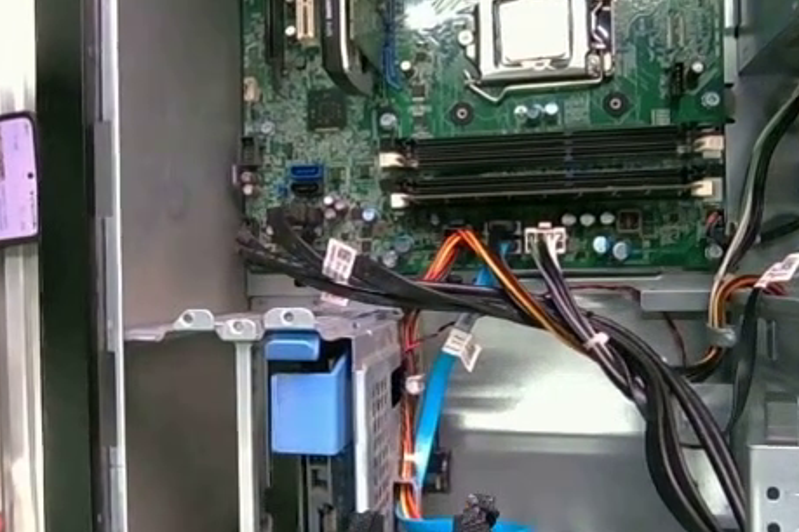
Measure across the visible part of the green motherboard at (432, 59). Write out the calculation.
Real size ≈ 24.3 cm
Endpoints: (244, 59), (721, 59)
Apparent size = 721 − 244 = 477 px
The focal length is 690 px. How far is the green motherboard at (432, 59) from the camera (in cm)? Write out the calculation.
Depth = focal length × real size ÷ apparent size = 690 × 24.3 ÷ 477 = 35.2 cm
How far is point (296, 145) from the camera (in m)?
0.37
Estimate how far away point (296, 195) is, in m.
0.37
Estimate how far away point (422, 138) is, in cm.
35.8
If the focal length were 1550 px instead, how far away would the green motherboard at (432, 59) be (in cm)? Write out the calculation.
Depth = focal length × real size ÷ apparent size = 1550 × 24.3 ÷ 477 = 79.0 cm
